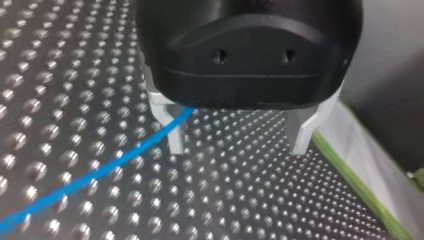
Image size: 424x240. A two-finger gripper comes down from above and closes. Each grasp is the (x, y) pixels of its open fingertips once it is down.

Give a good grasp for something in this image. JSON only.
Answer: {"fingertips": [[117, 137], [151, 177]]}

